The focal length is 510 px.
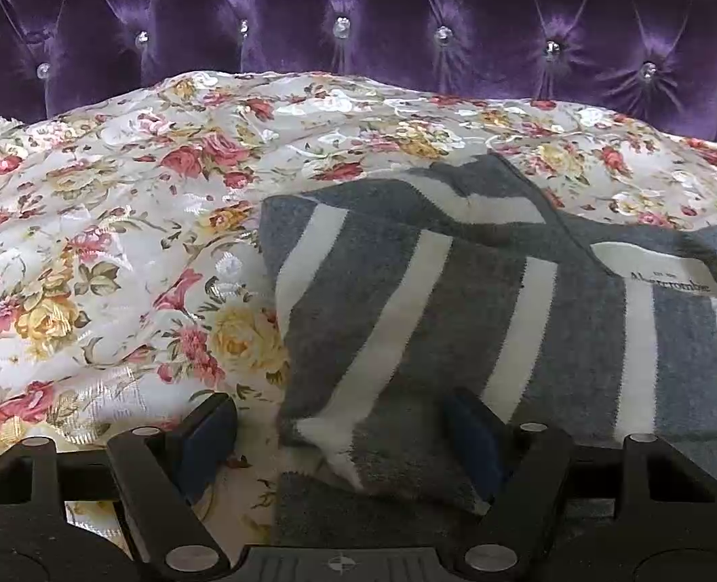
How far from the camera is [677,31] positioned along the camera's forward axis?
334mm

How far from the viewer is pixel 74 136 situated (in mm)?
305

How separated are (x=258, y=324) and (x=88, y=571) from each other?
4.56 inches

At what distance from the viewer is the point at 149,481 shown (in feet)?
0.254

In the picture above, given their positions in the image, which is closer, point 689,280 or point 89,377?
point 89,377

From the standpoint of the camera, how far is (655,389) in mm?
142

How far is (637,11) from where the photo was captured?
0.337 m

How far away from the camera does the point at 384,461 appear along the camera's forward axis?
0.391ft

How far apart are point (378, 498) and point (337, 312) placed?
6.3 cm

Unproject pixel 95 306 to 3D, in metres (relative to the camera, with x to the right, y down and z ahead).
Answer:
(-0.097, 0.006, 0.169)

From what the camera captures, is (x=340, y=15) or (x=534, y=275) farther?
(x=340, y=15)

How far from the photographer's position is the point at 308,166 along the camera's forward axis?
259mm

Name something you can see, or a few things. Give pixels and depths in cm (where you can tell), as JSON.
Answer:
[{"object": "purple tufted headboard", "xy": [279, 5], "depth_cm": 38.8}, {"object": "floral bedspread", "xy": [28, 277], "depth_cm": 17.9}, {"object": "grey-and-white striped sweater", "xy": [536, 317], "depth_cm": 16.5}, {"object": "neck label", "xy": [669, 277]}]

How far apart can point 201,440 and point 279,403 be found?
34mm

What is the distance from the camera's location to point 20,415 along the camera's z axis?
0.114 m

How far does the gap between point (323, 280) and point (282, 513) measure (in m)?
0.081

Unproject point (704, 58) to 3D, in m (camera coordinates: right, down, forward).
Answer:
(0.312, -0.207, 0.339)

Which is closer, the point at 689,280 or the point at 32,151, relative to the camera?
the point at 689,280
